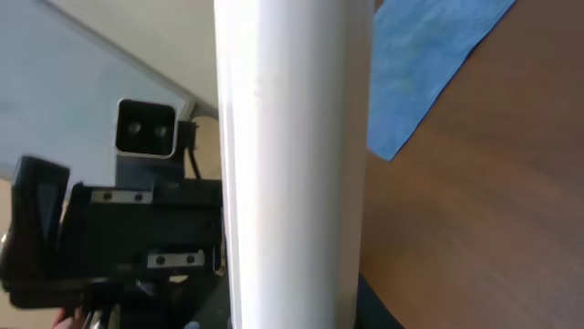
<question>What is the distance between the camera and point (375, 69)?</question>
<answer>52.8 cm.</answer>
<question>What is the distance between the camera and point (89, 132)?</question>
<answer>152.3 cm.</answer>
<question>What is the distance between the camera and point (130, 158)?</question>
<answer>21.7 cm.</answer>
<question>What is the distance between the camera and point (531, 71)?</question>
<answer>31.3 cm.</answer>
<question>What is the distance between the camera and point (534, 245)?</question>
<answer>24.6 cm.</answer>
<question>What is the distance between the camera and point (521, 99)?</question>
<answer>30.9 cm.</answer>
